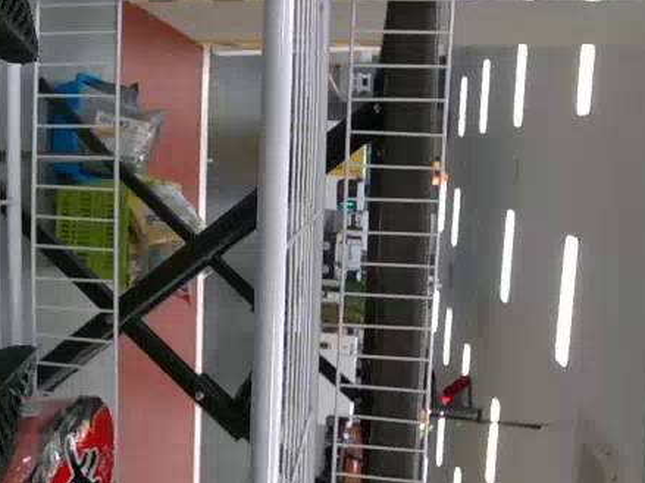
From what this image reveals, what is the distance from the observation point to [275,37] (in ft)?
0.68

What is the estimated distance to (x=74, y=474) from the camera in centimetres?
42.0

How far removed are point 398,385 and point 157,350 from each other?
0.32m

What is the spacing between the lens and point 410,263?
0.48m

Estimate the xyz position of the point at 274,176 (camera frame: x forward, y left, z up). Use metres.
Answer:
(0.214, 0.018, 0.024)

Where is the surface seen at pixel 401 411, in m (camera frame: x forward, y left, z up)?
(0.504, -0.065, -0.143)

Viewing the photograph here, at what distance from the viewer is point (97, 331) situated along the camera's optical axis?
64.8 cm

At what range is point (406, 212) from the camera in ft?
1.55

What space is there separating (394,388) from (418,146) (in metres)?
0.20

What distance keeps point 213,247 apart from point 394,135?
0.28 metres

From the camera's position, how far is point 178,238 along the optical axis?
1255 millimetres

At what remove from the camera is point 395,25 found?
1.521 feet

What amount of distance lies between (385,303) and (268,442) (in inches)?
10.73

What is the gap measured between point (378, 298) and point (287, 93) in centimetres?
30.4

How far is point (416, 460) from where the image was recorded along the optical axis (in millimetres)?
498

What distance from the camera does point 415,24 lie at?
0.45 meters

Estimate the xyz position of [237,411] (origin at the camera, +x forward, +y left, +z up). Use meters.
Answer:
(0.682, 0.101, -0.199)
